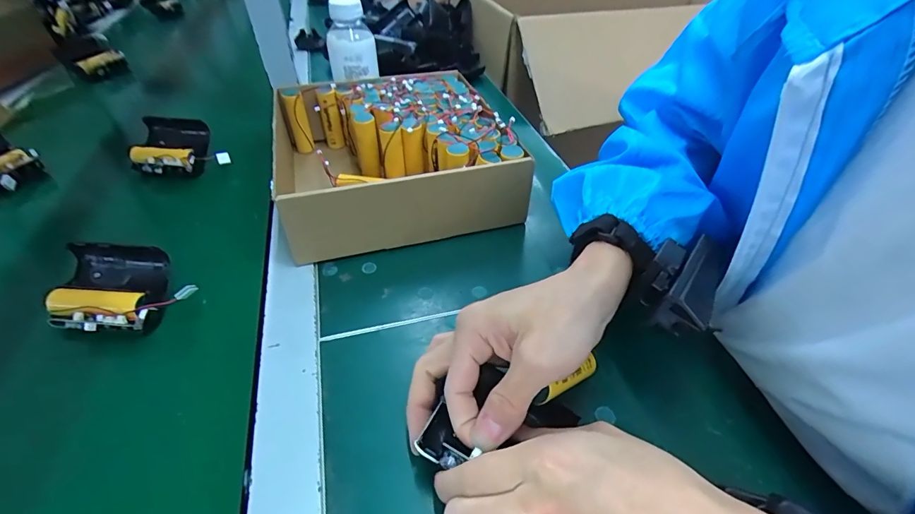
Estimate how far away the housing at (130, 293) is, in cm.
33.0
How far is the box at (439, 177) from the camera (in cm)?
45.9
